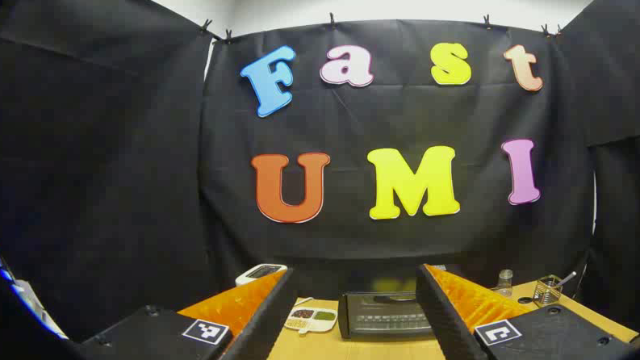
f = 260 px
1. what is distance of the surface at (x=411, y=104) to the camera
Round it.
0.91 metres
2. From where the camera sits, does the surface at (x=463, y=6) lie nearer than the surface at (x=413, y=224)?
no
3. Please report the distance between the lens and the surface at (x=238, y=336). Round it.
0.08 metres
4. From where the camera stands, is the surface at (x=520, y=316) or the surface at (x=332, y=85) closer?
the surface at (x=520, y=316)
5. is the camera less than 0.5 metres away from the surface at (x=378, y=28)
no
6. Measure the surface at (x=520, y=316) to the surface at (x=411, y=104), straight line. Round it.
0.98 metres
